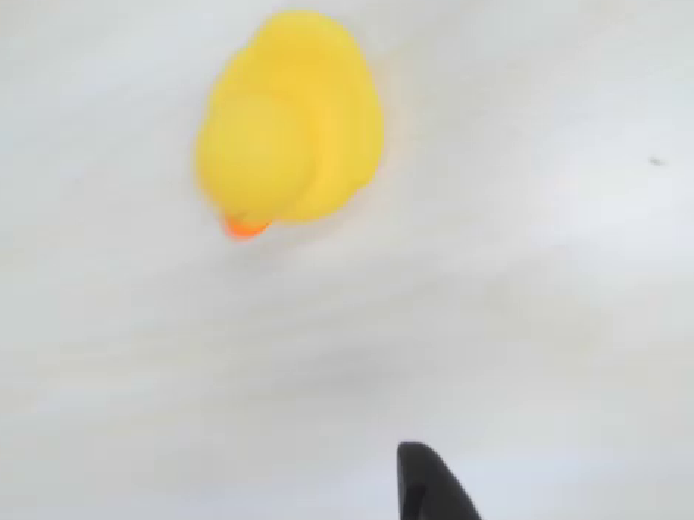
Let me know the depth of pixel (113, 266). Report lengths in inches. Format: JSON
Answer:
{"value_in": 9}
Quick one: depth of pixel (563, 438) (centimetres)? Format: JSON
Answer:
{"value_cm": 17}
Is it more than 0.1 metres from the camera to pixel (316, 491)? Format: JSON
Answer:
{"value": true}
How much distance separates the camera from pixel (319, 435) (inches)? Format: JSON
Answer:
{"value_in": 8}
